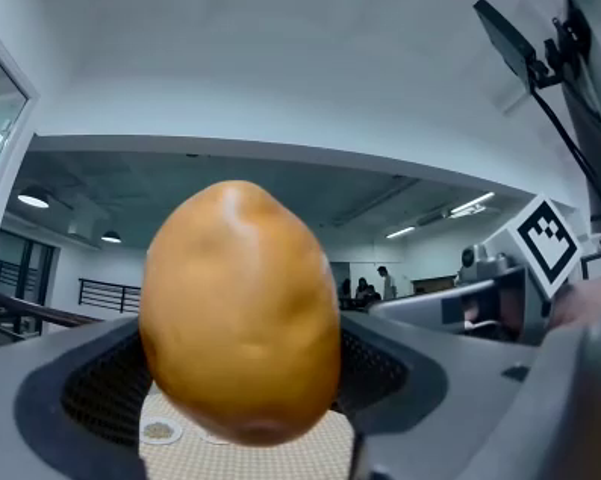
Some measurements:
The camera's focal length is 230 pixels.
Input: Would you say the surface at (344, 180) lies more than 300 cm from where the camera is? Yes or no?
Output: yes
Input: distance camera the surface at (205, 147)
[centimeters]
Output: The camera is separated from the surface at (205, 147) by 132.6 cm.
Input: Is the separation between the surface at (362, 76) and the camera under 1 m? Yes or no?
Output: no
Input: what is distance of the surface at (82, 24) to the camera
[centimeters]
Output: Looking through the camera, the surface at (82, 24) is about 80.8 cm away.
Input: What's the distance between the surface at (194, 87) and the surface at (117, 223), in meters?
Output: The real-world distance between the surface at (194, 87) and the surface at (117, 223) is approximately 6.261 m.
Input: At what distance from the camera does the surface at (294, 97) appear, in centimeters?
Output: Seen from the camera, the surface at (294, 97) lies at a depth of 151.5 cm.
